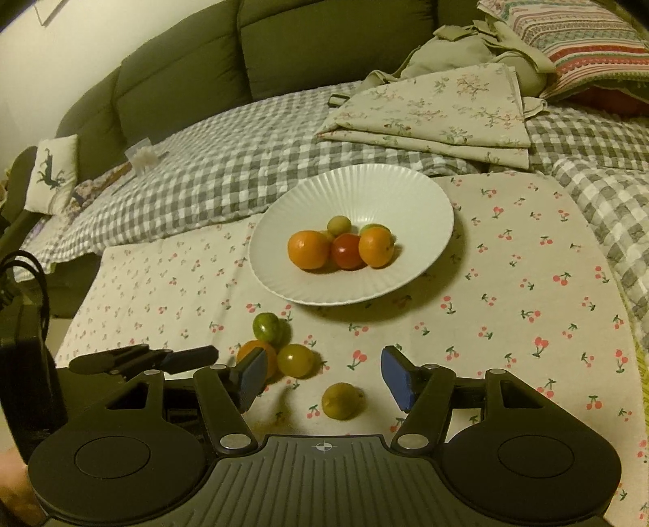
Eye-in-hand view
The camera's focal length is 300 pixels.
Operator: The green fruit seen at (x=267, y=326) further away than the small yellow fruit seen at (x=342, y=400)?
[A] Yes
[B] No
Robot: [A] Yes
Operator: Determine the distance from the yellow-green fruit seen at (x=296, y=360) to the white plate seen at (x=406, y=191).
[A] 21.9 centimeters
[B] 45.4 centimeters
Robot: [A] 21.9 centimeters
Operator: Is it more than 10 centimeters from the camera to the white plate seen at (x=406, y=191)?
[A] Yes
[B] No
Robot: [A] Yes
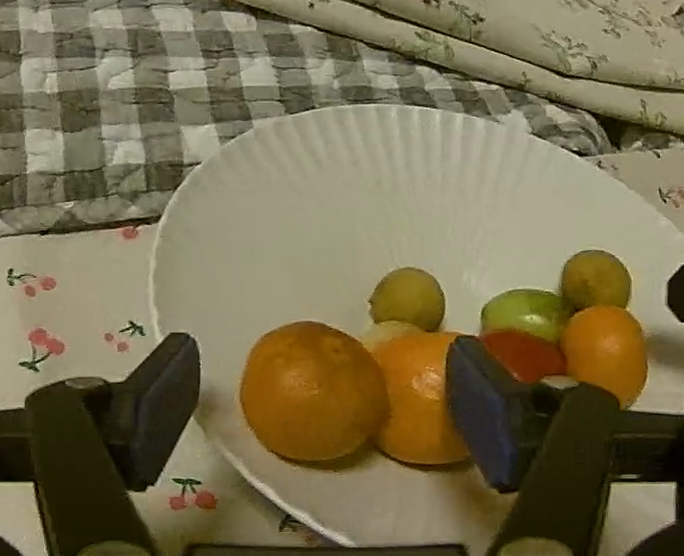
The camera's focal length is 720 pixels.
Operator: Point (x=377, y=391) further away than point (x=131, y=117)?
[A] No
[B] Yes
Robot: [A] No
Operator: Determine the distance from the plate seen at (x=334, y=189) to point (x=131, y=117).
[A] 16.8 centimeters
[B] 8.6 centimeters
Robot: [B] 8.6 centimeters
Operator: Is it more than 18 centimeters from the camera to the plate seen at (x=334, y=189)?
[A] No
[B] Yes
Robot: [B] Yes
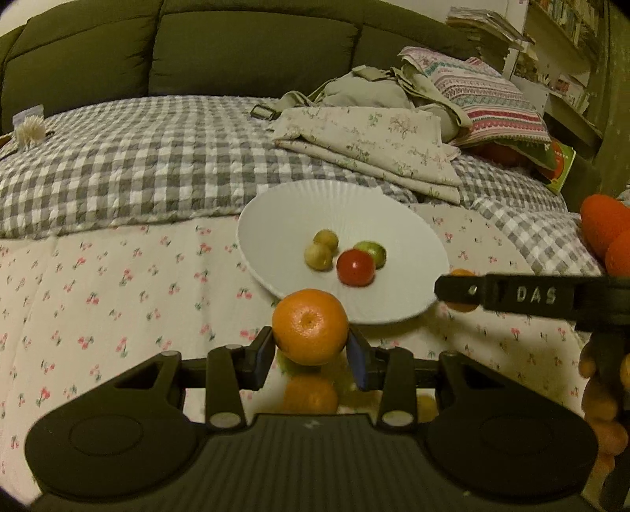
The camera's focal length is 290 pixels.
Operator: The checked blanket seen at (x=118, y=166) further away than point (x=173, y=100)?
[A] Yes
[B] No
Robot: [B] No
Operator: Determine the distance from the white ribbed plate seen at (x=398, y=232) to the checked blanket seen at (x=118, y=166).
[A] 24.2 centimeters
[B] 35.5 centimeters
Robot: [B] 35.5 centimeters
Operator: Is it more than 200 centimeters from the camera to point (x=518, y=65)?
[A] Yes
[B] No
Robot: [B] No
